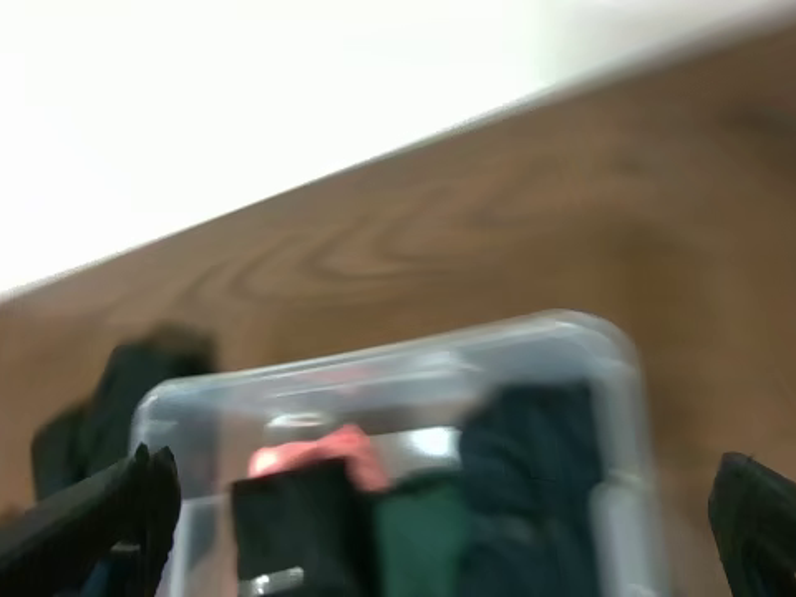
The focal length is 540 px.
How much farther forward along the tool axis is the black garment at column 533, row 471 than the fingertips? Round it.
About 0.21 m
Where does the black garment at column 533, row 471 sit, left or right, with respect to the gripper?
Right
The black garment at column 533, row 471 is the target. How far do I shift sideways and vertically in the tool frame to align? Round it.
0.06 m right, then 0.18 m down
